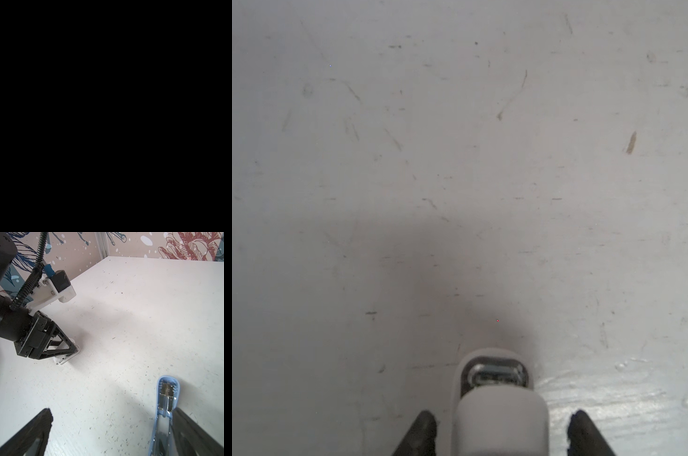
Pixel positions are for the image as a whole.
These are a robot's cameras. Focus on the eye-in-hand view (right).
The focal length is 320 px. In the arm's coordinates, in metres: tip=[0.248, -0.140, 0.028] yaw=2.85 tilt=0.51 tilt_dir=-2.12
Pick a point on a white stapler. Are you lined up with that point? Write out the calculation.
White stapler: at (498, 449)
Spot straight below the gripper: (498, 429)
Error right in the picture ≈ -0.003 m
Error up in the picture ≈ 0.005 m (measured in the arm's xy plane; from this camera angle, the point appears below the landing spot)
Picture right, in the arm's axes = (cos(yaw), sin(yaw)) = (cos(2.85), sin(2.85)) = (-0.958, 0.287)
Picture up, in the arm's axes = (-sin(yaw), cos(yaw)) = (-0.287, -0.958)
Move = error right * picture right + error up * picture up = -0.003 * (-0.958, 0.287) + 0.005 * (-0.287, -0.958) = (0.001, -0.006) m
New position = tip + move = (0.248, -0.140) + (0.001, -0.006) = (0.249, -0.146) m
Length of the move = sqrt(0.001^2 + (-0.006)^2) = 0.006 m
Lined up (within 0.02 m)? 0.006 < 0.02, so yes
